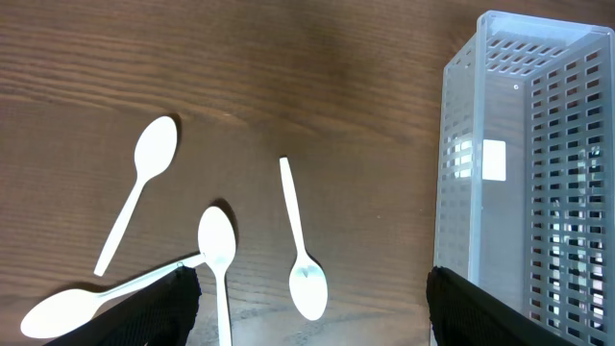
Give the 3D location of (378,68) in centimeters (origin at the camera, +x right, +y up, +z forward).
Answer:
(7.7, 11.9, 35.4)

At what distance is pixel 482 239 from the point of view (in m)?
0.341

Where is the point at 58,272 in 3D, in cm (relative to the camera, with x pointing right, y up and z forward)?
(-24.5, -9.6, 30.0)

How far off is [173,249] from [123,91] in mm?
172

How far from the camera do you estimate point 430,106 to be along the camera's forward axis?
35.5 centimetres

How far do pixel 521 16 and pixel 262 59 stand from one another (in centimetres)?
24.9

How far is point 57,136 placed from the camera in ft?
1.028

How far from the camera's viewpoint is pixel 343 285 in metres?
0.324

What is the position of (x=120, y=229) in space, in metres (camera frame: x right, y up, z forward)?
(-0.189, -0.055, 0.310)

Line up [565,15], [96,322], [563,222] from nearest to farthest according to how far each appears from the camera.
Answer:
[96,322] < [563,222] < [565,15]

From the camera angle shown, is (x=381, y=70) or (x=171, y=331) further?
(x=381, y=70)

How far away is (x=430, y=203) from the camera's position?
0.343 m

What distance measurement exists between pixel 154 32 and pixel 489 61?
367 millimetres

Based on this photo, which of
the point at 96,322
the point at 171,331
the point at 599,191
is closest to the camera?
the point at 96,322

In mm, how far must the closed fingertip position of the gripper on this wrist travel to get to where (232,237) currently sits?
231

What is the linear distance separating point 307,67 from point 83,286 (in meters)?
0.320

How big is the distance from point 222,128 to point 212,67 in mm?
68

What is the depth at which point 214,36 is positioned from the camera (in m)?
0.340

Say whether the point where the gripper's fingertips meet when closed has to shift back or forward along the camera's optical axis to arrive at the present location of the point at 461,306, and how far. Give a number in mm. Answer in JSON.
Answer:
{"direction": "back", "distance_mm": 21}

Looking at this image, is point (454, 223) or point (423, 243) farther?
point (423, 243)

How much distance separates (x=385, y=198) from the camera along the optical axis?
33.9cm

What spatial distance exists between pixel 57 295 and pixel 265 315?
0.201 metres

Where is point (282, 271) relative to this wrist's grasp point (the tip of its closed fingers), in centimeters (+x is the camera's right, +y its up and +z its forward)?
(-2.7, -6.6, 22.5)

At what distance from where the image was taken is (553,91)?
32.8 centimetres

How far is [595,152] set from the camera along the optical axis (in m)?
0.277

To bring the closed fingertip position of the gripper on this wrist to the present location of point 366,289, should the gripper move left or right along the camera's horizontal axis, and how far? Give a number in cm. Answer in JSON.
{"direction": "right", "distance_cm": 6.0}

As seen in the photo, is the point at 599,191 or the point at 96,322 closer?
the point at 96,322
